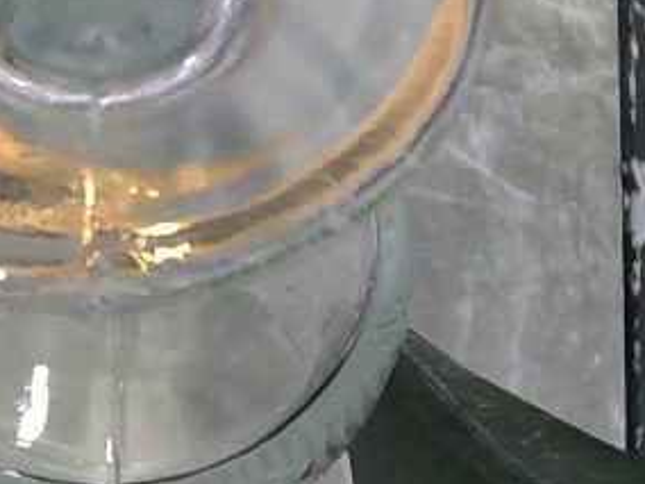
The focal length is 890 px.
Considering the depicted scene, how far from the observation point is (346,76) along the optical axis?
0.277 feet

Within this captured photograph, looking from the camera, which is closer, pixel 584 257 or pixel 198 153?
pixel 198 153

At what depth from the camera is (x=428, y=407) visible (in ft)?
0.345

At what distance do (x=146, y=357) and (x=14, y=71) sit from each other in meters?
0.035

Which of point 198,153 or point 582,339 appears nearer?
point 198,153

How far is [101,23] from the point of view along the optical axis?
86mm

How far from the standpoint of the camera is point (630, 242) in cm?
33.4

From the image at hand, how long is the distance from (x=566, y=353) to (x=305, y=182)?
26.5 centimetres

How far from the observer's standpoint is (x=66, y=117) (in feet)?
0.271

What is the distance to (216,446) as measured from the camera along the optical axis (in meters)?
0.104

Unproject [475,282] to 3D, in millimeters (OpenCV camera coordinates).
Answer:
(53, 14, 331)

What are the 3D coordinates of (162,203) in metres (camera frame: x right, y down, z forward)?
(-0.015, -0.003, 0.080)

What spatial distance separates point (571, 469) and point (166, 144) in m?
0.047

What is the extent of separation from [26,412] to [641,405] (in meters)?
0.270

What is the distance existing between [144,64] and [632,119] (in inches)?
11.25

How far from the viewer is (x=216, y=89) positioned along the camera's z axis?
8.5cm

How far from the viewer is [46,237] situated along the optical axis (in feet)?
0.251

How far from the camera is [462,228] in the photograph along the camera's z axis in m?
0.334

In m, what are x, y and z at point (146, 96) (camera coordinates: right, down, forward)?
(-0.017, -0.014, 0.085)
